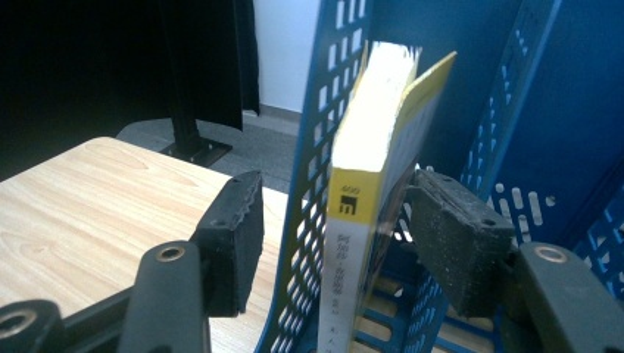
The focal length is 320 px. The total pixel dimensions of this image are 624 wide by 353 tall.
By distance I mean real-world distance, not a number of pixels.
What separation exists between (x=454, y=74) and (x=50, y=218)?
46.0 centimetres

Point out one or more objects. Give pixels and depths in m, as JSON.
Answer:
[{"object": "yellow-covered book", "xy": [368, 147], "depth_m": 0.097}]

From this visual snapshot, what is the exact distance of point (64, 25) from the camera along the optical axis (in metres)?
1.102

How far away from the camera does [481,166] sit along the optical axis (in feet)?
0.502

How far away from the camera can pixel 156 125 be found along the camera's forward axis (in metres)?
1.899

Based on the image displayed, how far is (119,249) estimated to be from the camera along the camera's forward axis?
349 mm

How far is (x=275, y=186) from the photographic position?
145.7 centimetres

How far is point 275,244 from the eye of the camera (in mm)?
359

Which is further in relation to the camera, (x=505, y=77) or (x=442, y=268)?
(x=505, y=77)

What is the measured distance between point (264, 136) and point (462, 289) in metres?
1.800

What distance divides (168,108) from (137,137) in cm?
40.0

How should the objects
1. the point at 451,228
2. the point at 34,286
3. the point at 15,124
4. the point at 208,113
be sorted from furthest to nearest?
the point at 208,113, the point at 15,124, the point at 34,286, the point at 451,228

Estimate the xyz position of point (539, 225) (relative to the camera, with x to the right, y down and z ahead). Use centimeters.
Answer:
(16.9, 3.7, 23.5)

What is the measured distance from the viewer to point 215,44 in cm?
132.3

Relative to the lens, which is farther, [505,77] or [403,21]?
[403,21]

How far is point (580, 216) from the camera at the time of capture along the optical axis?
0.216m

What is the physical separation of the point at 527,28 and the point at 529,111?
7.7 cm

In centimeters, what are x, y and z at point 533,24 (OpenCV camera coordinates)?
(9.1, -6.2, 13.0)
